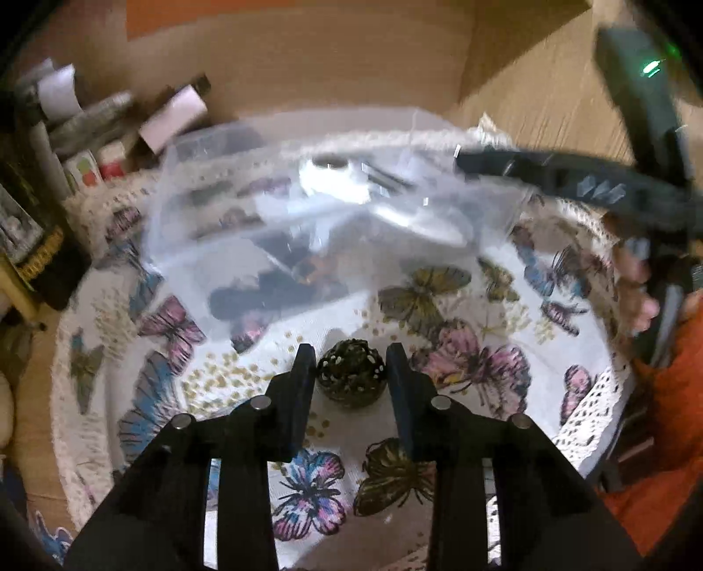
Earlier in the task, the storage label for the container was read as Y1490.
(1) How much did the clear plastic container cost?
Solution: I can't tell the container's price from the photo.
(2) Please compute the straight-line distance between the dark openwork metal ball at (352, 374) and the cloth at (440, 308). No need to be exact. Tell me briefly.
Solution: About 9 cm.
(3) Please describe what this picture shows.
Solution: A black two-jaw gripper is at work over a table covered with a patterned cloth, with a clear plastic container behind it, assorted items on the left, and another black device beside a person's hand and orange sleeve on the right.
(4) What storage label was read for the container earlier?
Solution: The storage label was read as Y1490.
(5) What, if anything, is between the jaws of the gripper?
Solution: A small, dark, round object with pale specks is between the jaws.
